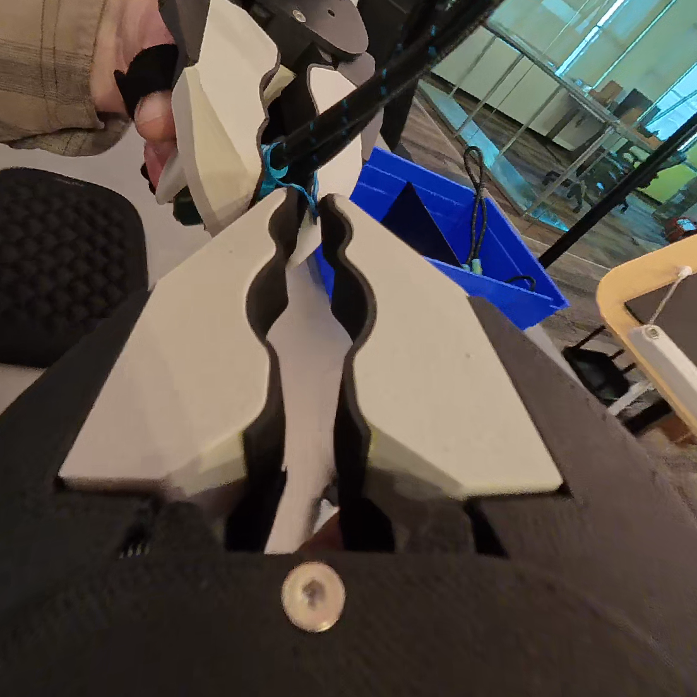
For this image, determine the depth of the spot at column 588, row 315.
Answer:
127.7in.
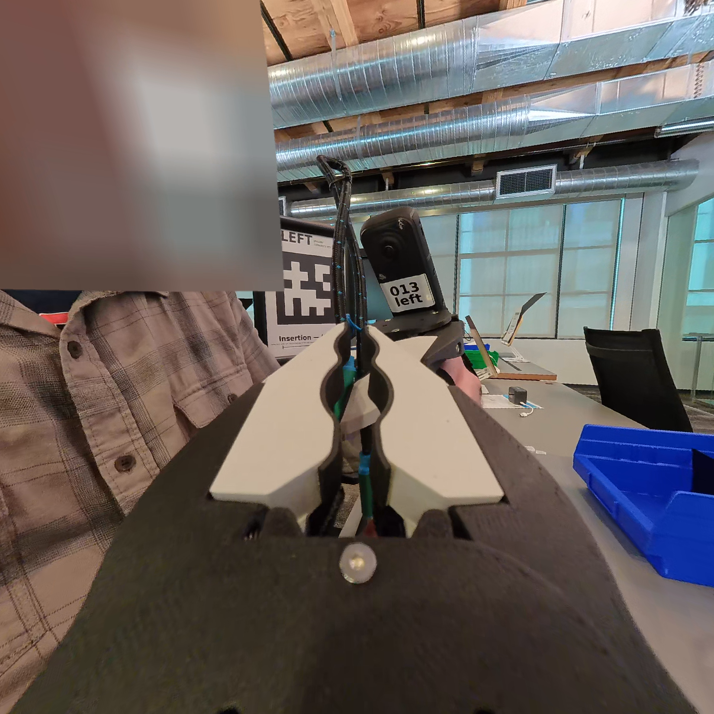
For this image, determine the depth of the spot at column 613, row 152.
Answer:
155.9in.
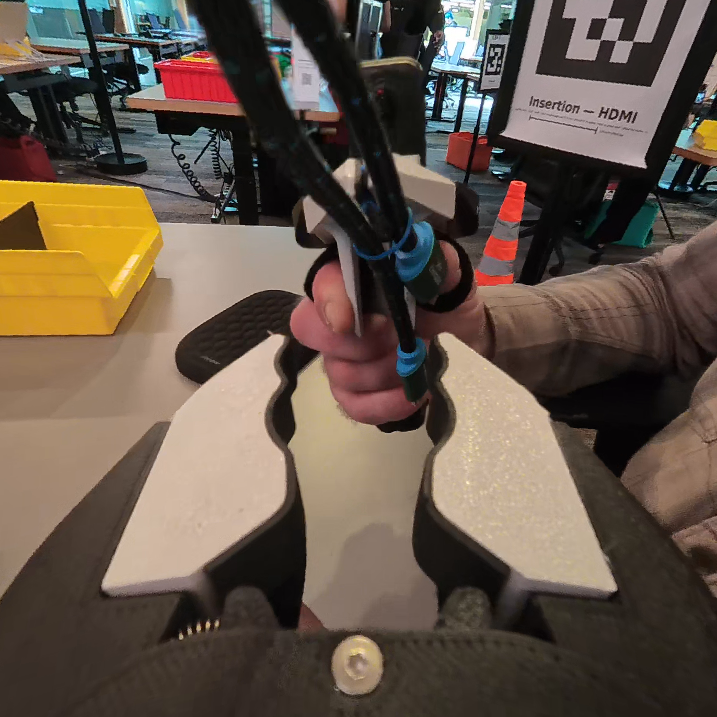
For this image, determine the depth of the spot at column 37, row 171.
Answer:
118.0in.
